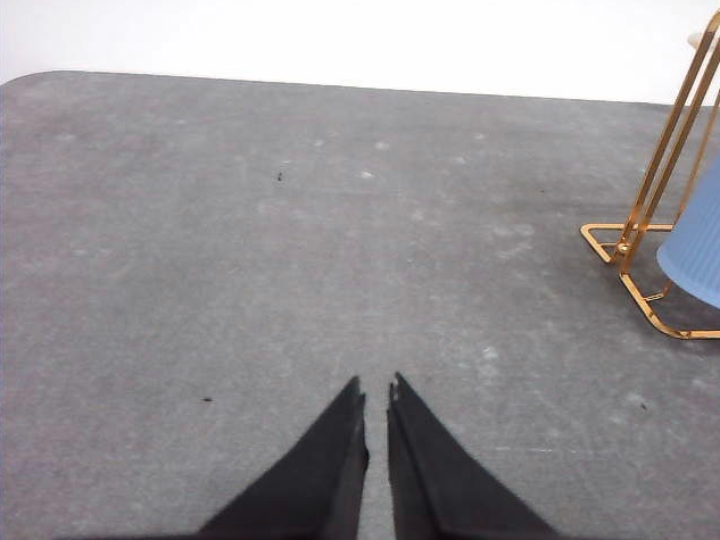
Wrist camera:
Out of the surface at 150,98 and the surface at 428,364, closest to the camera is the surface at 428,364.
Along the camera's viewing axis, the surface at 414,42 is 66cm out.
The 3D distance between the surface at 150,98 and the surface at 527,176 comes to 43cm.
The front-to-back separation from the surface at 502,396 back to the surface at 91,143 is 23cm.
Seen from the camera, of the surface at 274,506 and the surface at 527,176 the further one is the surface at 527,176.
